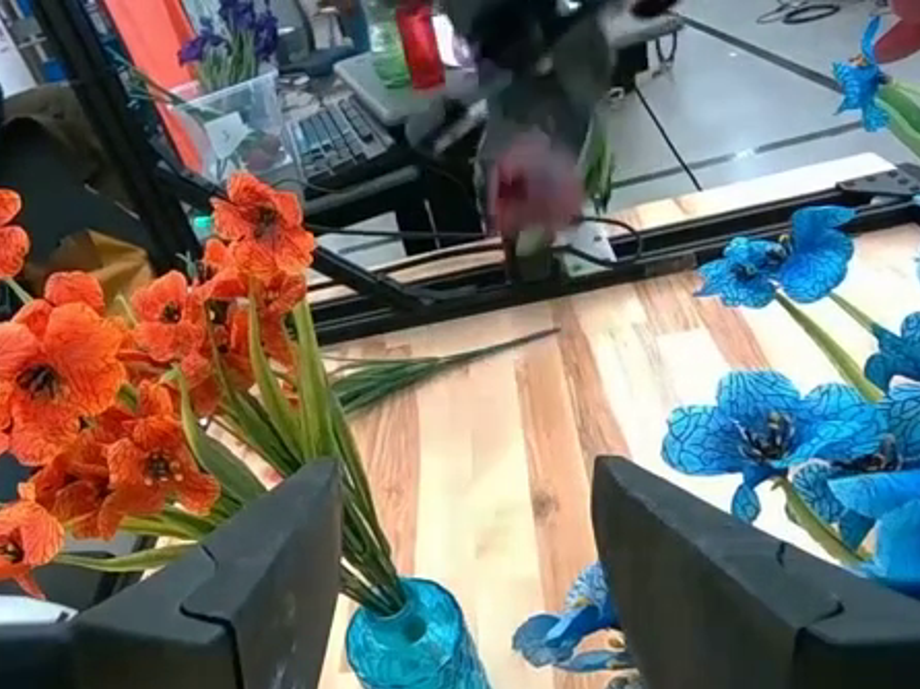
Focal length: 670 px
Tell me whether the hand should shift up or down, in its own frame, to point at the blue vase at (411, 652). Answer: down
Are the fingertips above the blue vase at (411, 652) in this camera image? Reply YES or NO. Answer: YES
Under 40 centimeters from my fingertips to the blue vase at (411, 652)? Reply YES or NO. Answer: YES
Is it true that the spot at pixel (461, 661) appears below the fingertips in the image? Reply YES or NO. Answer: YES
